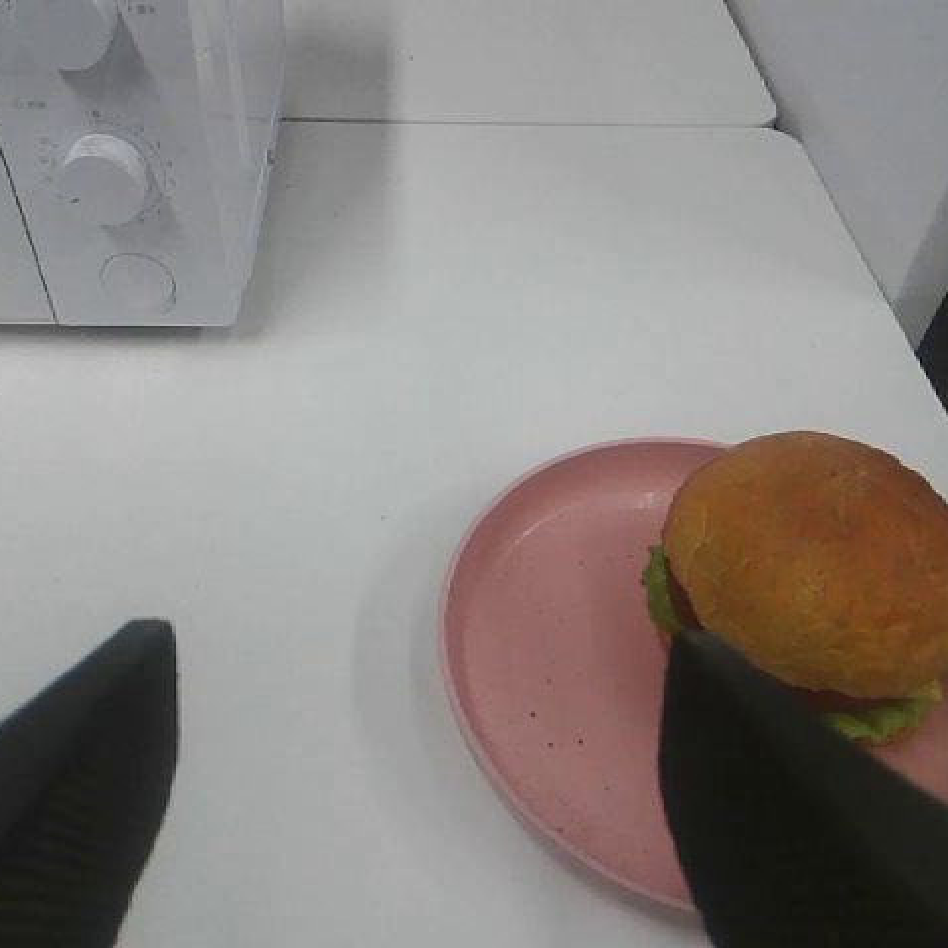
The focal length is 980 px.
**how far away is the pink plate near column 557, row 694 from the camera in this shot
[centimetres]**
Somewhere near 36.7 cm.

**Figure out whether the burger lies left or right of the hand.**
The answer is right.

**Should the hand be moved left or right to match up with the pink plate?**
My answer: right.

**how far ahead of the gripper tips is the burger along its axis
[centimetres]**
Around 17.1 cm to go.

